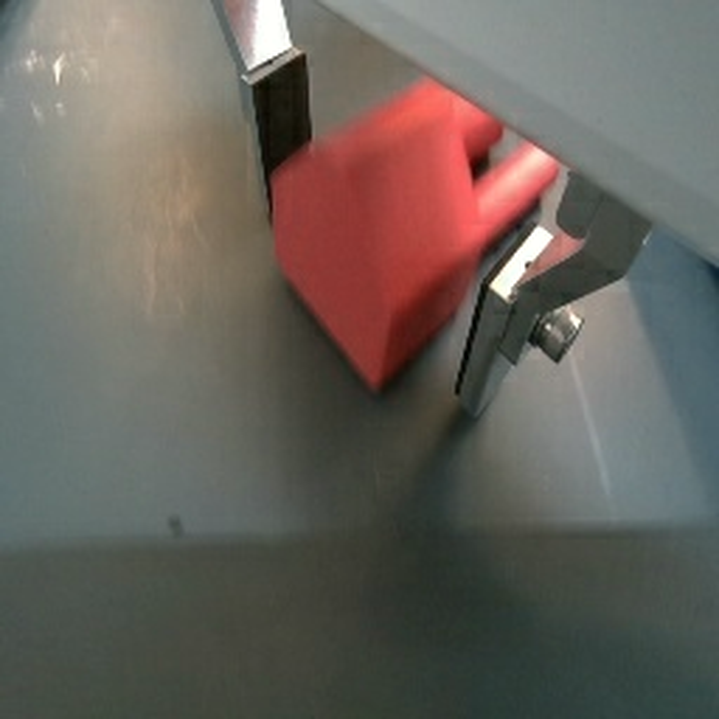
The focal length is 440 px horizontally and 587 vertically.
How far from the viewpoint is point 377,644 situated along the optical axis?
107 millimetres

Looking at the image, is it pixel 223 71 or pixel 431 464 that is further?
pixel 223 71

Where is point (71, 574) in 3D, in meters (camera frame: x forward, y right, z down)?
(0.112, -0.072, 0.041)

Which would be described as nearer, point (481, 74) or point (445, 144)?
point (481, 74)

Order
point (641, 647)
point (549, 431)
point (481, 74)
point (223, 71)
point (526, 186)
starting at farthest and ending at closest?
point (223, 71), point (526, 186), point (549, 431), point (641, 647), point (481, 74)

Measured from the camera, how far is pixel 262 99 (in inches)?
5.50

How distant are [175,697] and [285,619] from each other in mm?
28

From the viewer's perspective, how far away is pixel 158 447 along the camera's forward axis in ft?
0.42

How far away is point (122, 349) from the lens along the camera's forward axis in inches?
5.62

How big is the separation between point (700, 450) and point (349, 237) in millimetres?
116

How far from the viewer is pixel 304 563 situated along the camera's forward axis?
4.52 inches

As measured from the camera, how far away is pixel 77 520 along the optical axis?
120 millimetres

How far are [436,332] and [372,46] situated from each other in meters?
0.14

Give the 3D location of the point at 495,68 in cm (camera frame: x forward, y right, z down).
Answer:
(5.9, 1.9, -2.9)

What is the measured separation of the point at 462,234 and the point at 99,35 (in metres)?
0.21

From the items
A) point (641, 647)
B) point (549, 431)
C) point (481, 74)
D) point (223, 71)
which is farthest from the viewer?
point (223, 71)

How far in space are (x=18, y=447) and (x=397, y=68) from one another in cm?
19.4

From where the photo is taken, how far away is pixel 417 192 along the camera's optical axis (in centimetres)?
11.6

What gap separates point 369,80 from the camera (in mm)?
207

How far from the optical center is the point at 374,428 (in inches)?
5.23

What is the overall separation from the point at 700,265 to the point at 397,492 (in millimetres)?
135

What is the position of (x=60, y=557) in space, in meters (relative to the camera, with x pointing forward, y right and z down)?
(0.114, -0.076, 0.039)

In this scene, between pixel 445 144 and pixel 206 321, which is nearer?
pixel 445 144
